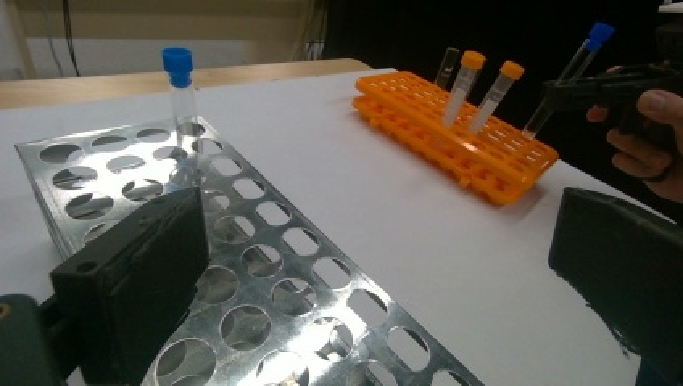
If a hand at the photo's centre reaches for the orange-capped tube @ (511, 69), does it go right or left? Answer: right
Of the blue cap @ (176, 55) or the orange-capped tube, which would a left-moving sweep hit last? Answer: the blue cap
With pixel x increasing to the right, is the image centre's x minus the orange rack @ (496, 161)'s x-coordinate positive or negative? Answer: negative
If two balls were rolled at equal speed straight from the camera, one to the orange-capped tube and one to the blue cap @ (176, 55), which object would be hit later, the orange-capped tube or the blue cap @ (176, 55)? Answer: the orange-capped tube
